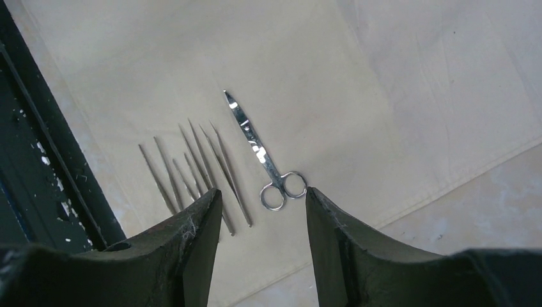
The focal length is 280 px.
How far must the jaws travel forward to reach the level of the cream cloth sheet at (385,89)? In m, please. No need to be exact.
roughly 0.15 m

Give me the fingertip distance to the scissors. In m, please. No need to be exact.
roughly 0.14 m

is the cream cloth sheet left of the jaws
no

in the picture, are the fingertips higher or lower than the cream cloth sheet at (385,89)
lower

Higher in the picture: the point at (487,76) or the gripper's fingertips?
the point at (487,76)

